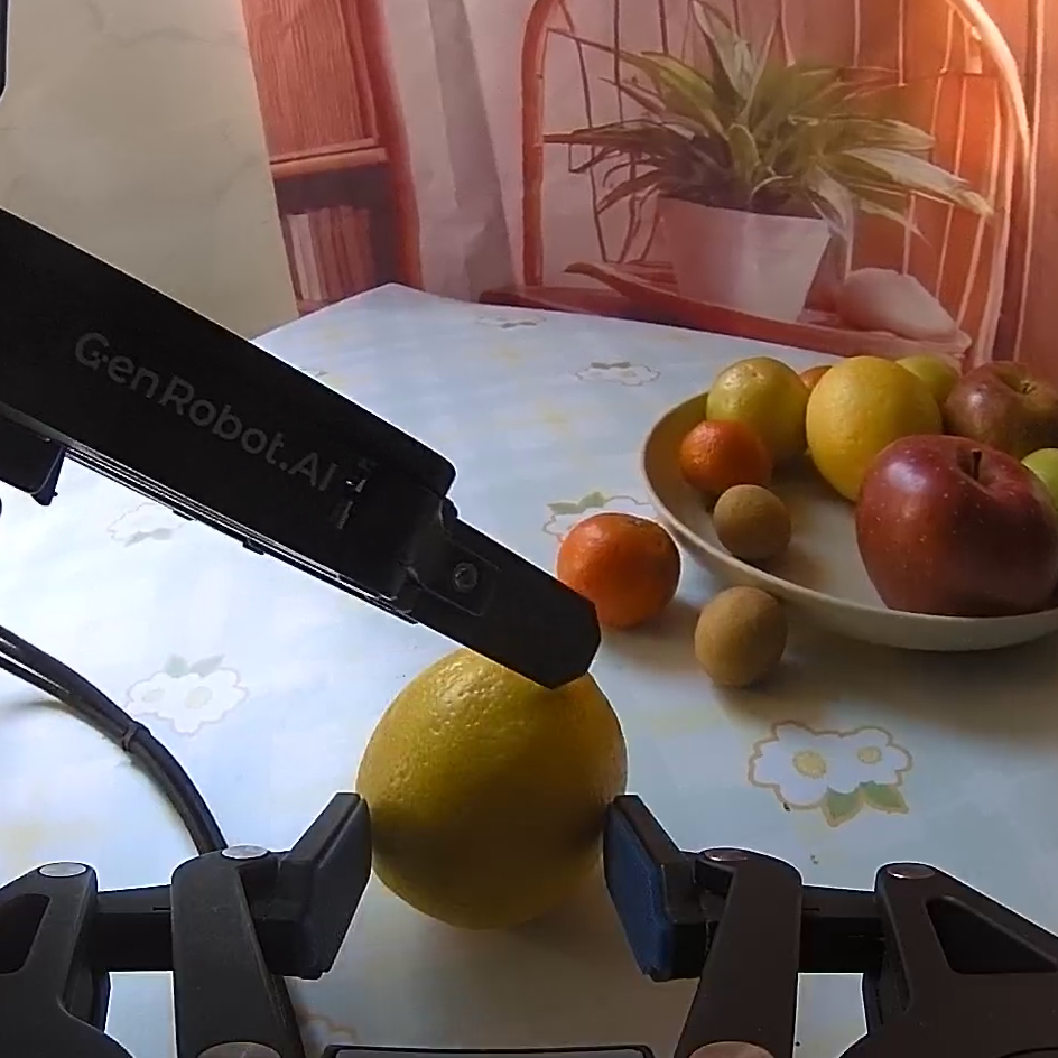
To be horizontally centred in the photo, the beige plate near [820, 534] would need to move left.
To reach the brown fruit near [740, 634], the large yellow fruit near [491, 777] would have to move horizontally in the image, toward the right.
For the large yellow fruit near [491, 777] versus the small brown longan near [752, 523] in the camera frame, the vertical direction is down.
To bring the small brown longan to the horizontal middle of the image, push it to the left.
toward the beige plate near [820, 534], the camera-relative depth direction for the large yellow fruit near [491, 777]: farther
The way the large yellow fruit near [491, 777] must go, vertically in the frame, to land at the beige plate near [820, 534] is up.
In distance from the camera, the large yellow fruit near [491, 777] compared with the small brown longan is closer.
